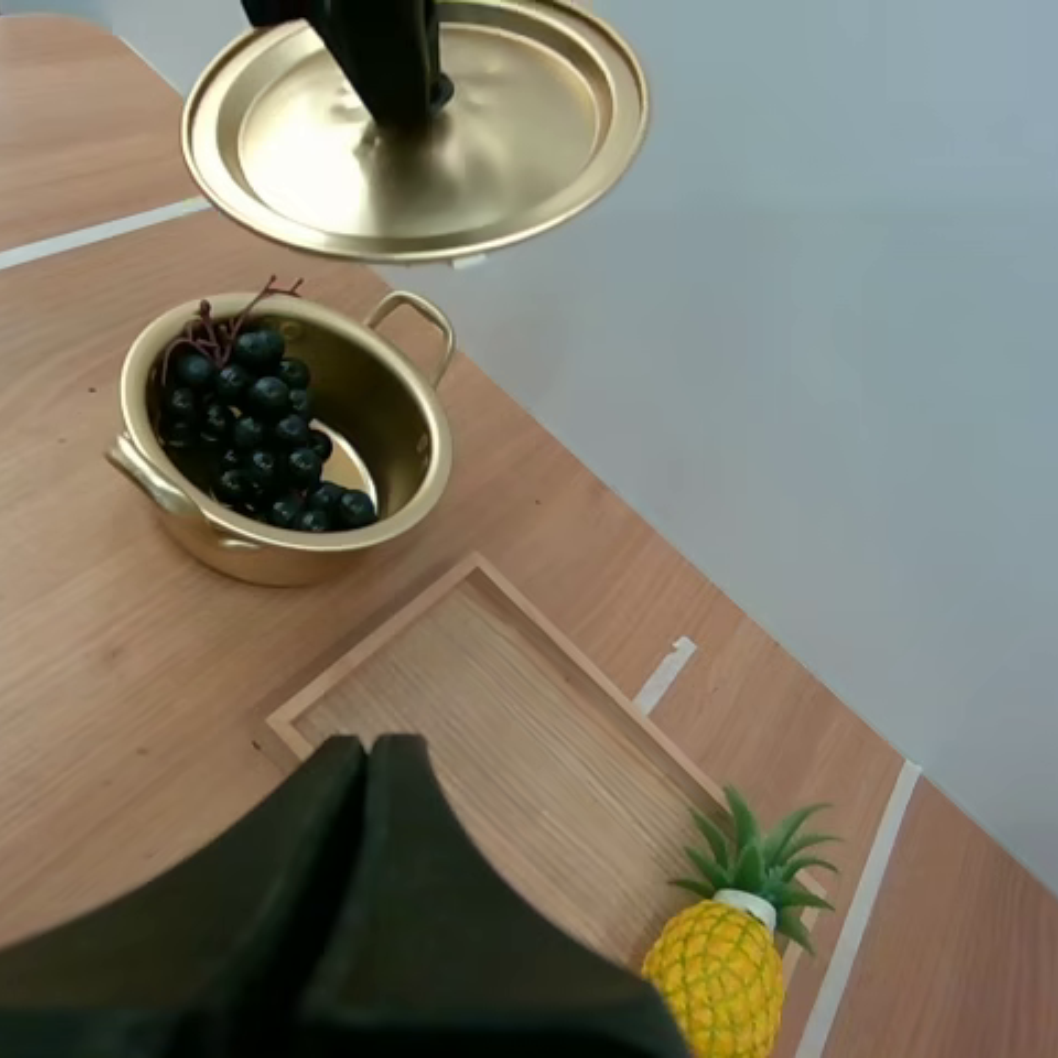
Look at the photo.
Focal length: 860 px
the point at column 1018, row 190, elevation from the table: 0.282 meters
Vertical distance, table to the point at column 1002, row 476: 0.180 meters
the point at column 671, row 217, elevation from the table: 0.171 meters
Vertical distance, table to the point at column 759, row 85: 0.251 meters
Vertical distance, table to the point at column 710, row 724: 0.000 meters
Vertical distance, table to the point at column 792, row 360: 0.154 meters
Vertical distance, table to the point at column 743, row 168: 0.216 meters
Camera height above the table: 0.382 meters
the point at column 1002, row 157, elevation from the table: 0.288 meters
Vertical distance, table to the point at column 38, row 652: 0.000 meters
